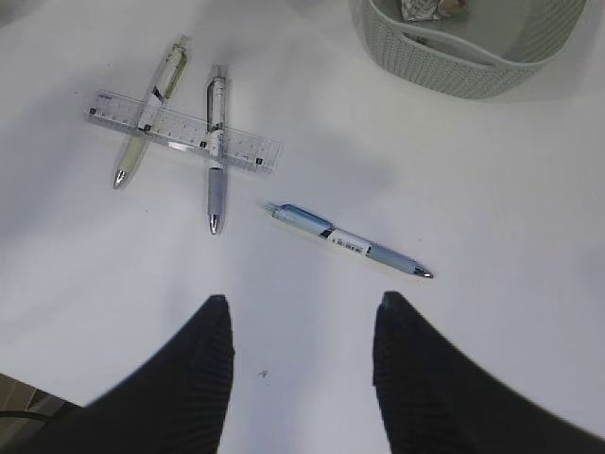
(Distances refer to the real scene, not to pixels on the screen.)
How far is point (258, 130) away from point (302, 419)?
0.779ft

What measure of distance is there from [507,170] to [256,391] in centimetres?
27.1

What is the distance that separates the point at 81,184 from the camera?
1.304 feet

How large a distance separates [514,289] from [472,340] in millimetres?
53

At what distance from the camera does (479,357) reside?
362 millimetres

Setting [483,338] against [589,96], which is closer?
[483,338]

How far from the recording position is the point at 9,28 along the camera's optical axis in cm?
43.1

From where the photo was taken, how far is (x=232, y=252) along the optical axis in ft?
1.26

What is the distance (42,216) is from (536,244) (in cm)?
40.9

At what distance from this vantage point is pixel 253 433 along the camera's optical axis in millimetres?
356

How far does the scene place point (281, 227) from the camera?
1.266 feet

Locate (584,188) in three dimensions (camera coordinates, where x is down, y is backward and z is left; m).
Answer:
(-0.017, -0.386, -0.231)

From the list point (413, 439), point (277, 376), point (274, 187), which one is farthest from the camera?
point (274, 187)

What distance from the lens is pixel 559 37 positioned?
0.33 m

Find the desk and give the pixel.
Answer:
[492, 209]

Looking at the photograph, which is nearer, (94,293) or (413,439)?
(413,439)

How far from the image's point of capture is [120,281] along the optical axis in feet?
1.25

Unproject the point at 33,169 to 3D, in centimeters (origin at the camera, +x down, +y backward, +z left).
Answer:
(-3.4, -40.1, 23.2)
